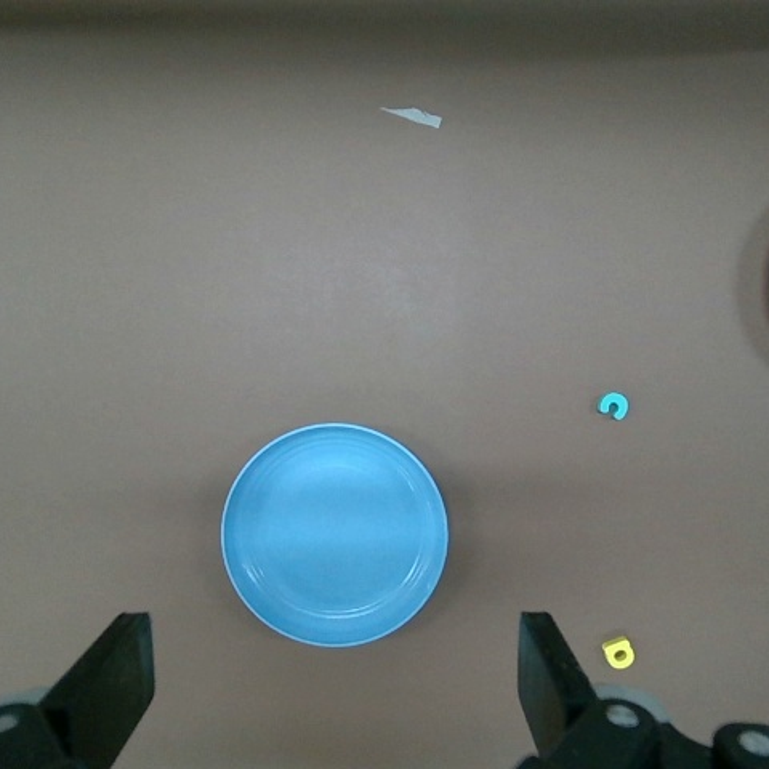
How far in the gripper's pointing direction does the blue plate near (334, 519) lie beyond the fingertips?
Answer:
about 388 mm
I need to line up with the blue plate. How far sideways?
Answer:
left: 29 mm
